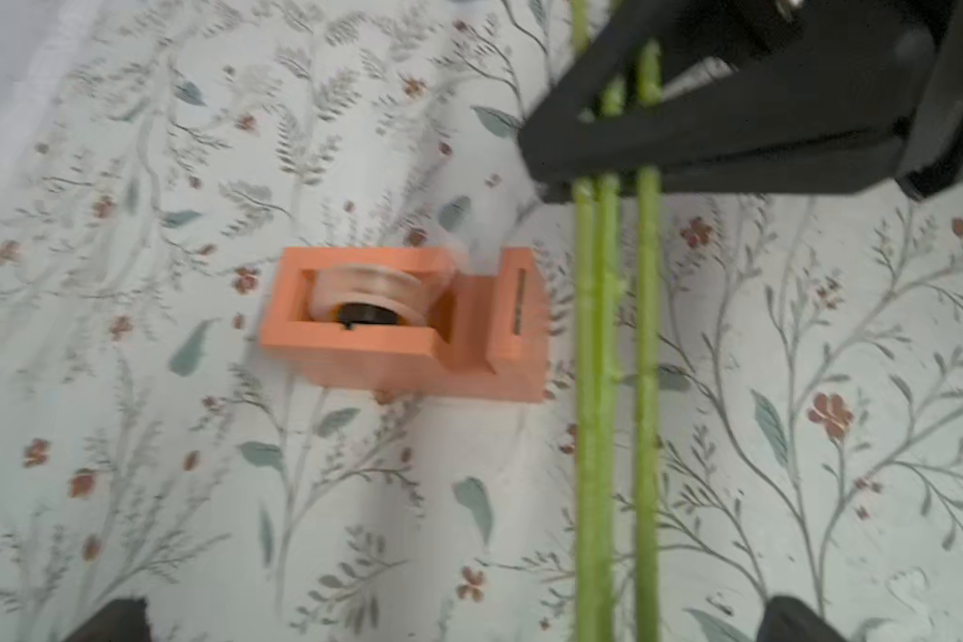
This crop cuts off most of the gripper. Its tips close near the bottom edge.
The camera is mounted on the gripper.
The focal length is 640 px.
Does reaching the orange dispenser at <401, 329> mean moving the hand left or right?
left
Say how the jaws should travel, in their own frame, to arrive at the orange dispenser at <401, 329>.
left: 0.026 m, down: 0.042 m, forward: 0.147 m
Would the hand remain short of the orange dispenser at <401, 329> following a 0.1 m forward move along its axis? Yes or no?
yes
